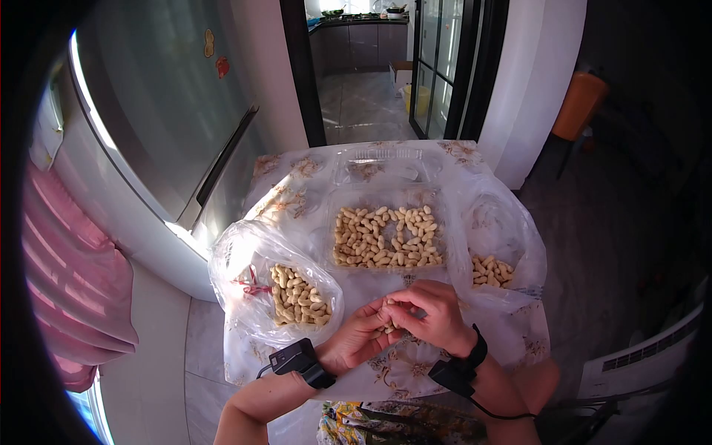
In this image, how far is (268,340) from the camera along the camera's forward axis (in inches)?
11.01

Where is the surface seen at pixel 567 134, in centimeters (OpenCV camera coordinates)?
(114.9, -48.1, 86.7)

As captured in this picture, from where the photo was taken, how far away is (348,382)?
290 millimetres

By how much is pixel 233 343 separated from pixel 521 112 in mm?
1175

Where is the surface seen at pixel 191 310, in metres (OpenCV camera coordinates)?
(-0.925, 0.483, 0.841)

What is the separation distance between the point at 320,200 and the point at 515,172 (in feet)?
3.34

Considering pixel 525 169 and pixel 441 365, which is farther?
pixel 525 169

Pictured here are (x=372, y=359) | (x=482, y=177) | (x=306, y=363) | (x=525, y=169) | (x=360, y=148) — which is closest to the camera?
(x=306, y=363)

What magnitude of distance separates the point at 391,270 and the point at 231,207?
16.53 inches

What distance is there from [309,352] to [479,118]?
3.497 ft

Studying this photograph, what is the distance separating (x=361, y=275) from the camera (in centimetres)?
39.9

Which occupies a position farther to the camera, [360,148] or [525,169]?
[525,169]

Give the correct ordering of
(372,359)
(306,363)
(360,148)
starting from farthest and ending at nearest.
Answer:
(360,148)
(372,359)
(306,363)

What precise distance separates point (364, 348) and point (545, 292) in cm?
104.3

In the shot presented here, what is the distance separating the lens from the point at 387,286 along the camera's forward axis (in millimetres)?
386

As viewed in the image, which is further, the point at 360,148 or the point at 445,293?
the point at 360,148

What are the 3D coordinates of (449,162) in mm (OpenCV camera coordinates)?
(210, -145, 556)

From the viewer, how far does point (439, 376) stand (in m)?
0.23

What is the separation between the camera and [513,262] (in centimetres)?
37.6

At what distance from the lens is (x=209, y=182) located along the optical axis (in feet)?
1.39

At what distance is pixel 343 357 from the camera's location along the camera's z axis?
0.27m

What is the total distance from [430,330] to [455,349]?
0.182 feet

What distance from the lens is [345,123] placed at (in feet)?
5.49
